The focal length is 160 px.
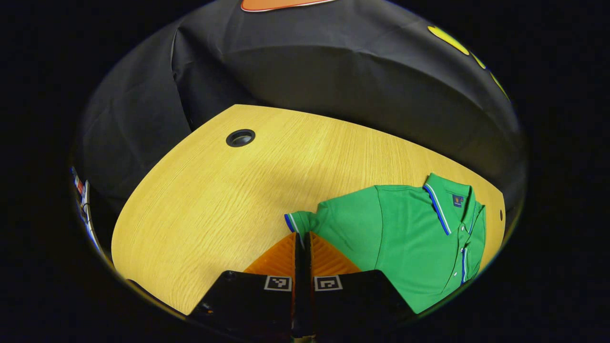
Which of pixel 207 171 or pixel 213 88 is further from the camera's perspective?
pixel 213 88

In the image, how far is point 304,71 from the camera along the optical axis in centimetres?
23.3

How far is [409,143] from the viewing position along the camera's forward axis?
257mm

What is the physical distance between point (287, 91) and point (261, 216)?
0.286 m

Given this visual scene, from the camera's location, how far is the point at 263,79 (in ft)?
0.883

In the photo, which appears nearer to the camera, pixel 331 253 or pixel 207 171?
pixel 331 253

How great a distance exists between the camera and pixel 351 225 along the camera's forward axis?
0.148 m

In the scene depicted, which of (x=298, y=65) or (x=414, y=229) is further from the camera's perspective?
(x=298, y=65)

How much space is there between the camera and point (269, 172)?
0.188 metres

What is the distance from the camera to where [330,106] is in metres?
0.286

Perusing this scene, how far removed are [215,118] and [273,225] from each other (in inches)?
12.11

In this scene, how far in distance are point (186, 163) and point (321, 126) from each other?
24.8 cm

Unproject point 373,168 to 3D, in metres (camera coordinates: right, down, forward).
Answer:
(0.099, -0.008, 0.202)

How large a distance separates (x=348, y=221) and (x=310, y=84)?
28.1cm

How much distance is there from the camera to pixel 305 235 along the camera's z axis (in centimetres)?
13.5

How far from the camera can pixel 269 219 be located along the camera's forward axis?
5.70 inches

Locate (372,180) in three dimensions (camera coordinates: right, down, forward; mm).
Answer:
(90, 10, 186)
